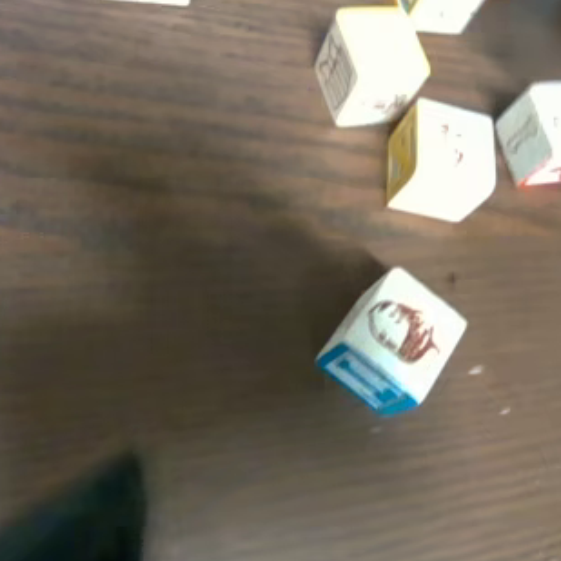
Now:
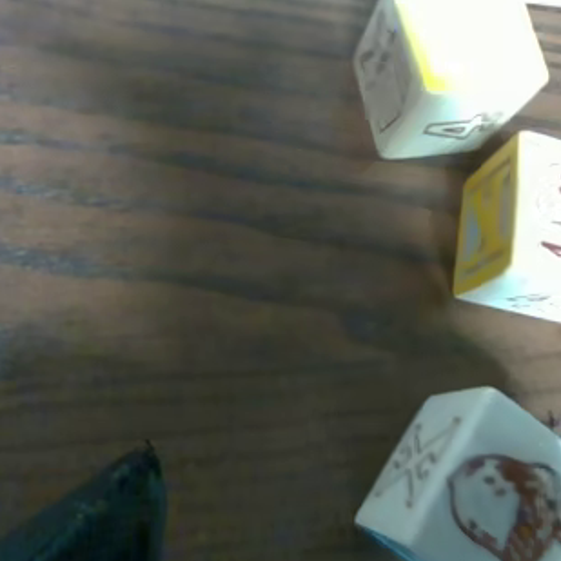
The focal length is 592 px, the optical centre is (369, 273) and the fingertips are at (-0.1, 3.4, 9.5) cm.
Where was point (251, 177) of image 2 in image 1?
[258, 136]
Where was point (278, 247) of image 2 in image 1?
[276, 177]
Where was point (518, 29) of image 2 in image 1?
[410, 41]
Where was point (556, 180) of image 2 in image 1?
[439, 126]
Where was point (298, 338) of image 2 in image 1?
[296, 228]
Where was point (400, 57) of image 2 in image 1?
[344, 61]
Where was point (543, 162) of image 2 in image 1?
[431, 116]
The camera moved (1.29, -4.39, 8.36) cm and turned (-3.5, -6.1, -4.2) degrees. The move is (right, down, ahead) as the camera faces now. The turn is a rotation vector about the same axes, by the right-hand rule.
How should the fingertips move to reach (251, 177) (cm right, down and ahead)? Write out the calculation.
Match in image 1: (258, 136)
Lens distortion: small
Without the rotation = (258, 136) rotated by (3.5, 6.1, 4.2) degrees = (333, 94)
Shift in y = 94 - 177 = -83 px
Pixels from centre = 94 - 273 = -179 px
Depth = (focal length * move down - pixels from centre * move ahead) / shift = (592 * (-4.39) - (-179) * 8.36) / (-83) = (-2598.88 - (-1496.44)) / (-83) = -1102.44 / (-83) = 13.3 cm
Right of the camera = (x - centre x) * depth / focal length = (251 - 369) * 13.3 / 592 = -2.7 cm
Down from the camera = (y - centre y) * depth / focal length = (177 - 273) * 13.3 / 592 = -2.2 cm
From the fingertips = (right, down, depth) - fingertips = (-2.7, -2.2, 13.3) - (-0.1, 3.4, 9.5) = (-2.6, -5.6, 3.8) cm
Between the fingers? no
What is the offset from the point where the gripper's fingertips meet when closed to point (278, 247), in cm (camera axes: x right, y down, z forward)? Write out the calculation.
Match in image 1: (276, 177)
Lens distortion: small
Without the rotation = (276, 177) rotated by (3.5, 6.1, 4.2) degrees = (348, 136)
Shift in y = 136 - 247 = -111 px
Pixels from centre = 136 - 273 = -137 px
Depth = (focal length * move down - pixels from centre * move ahead) / shift = (592 * (-4.39) - (-137) * 8.36) / (-111) = (-2598.88 - (-1145.32)) / (-111) = -1453.56 / (-111) = 13.1 cm
Right of the camera = (x - centre x) * depth / focal length = (278 - 369) * 13.1 / 592 = -2.0 cm
Down from the camera = (y - centre y) * depth / focal length = (247 - 273) * 13.1 / 592 = -0.6 cm
From the fingertips = (right, down, depth) - fingertips = (-2.0, -0.6, 13.1) - (-0.1, 3.4, 9.5) = (-1.9, -4.0, 3.6) cm
Between the fingers? no
